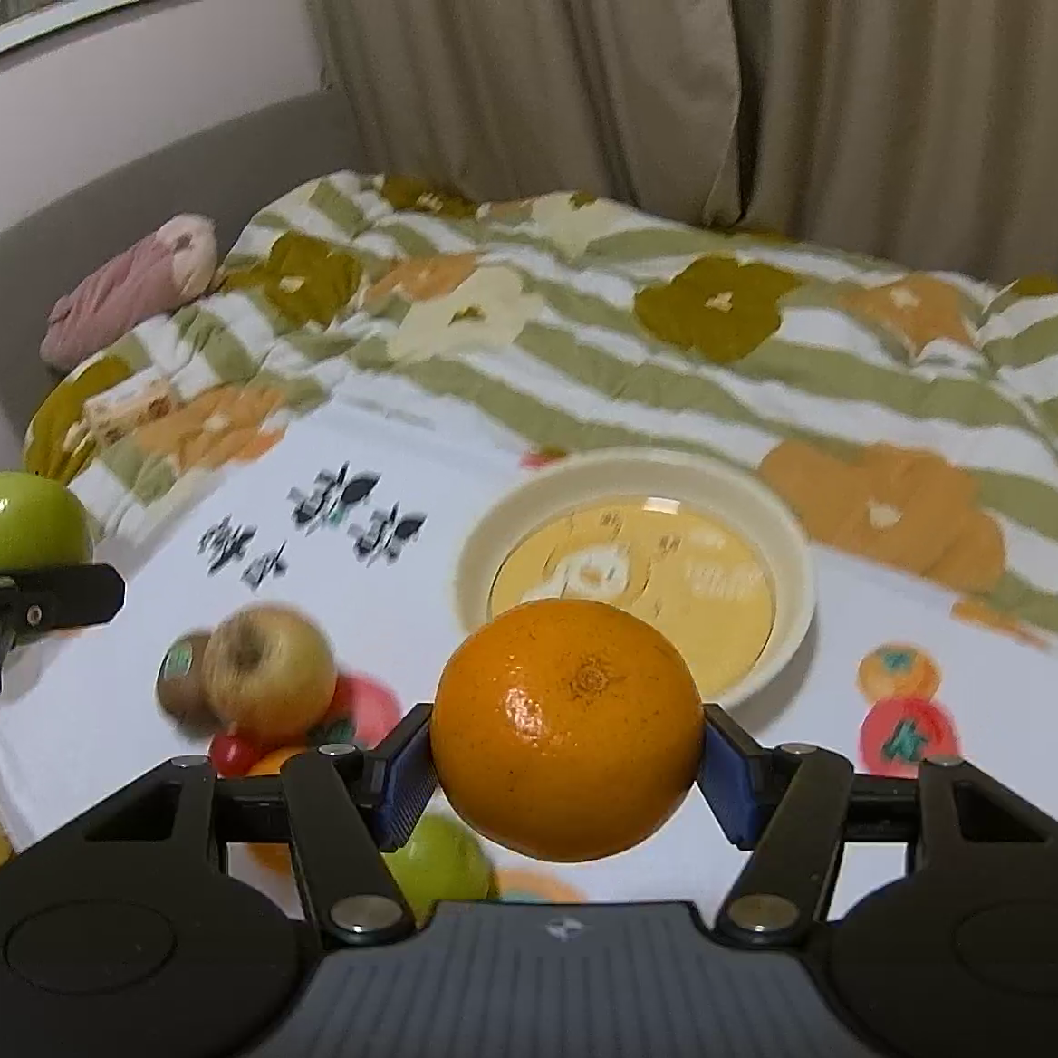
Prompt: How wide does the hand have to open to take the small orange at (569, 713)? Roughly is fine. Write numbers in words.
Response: Five centimetres.

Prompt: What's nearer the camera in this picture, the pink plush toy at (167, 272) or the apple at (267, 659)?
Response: The apple.

